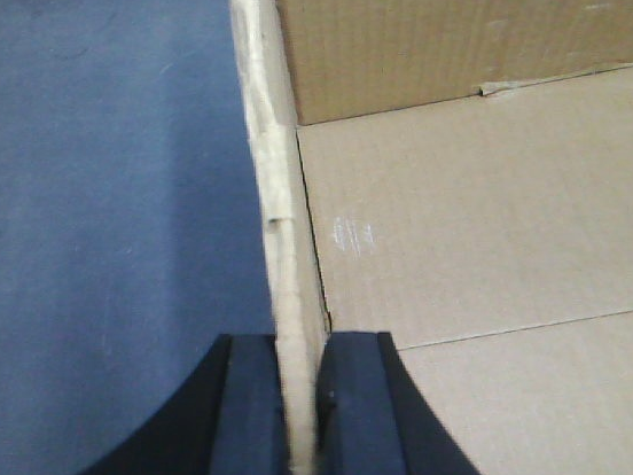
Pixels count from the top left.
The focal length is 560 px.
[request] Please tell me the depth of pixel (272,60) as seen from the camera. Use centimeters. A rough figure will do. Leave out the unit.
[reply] 12
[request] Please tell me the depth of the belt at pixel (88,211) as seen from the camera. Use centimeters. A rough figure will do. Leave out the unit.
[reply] 53
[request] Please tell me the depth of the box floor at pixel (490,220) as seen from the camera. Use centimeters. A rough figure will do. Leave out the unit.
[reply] 31
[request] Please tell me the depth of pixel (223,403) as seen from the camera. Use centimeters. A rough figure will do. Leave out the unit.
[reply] 9
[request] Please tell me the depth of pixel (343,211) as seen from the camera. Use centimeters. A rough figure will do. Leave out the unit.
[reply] 32
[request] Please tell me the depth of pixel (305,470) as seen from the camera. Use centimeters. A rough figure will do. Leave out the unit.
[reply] 9
